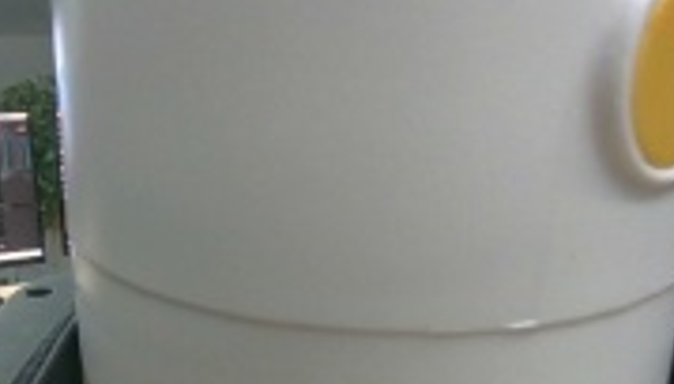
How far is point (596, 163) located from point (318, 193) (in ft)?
0.065

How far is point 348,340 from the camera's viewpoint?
59 mm

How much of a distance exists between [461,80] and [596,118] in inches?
0.41

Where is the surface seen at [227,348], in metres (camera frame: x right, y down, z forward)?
(-0.008, 0.012, 0.061)

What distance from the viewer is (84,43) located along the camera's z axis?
6.3cm

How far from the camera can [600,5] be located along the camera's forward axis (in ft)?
0.181

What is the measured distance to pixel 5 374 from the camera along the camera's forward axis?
74 mm

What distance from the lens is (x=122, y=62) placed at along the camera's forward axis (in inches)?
2.37

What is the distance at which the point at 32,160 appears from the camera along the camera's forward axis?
5.567ft

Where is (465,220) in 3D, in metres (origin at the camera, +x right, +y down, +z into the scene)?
(0.009, 0.002, 0.056)

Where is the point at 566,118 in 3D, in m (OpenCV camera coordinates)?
(0.015, -0.005, 0.057)

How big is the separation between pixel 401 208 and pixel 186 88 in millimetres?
17

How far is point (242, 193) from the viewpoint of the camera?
5.7 cm

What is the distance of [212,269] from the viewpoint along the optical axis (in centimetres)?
6.0

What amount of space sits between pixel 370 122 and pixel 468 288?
0.014 m

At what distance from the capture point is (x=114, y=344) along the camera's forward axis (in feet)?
0.226

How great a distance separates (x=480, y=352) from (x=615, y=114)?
0.75 inches
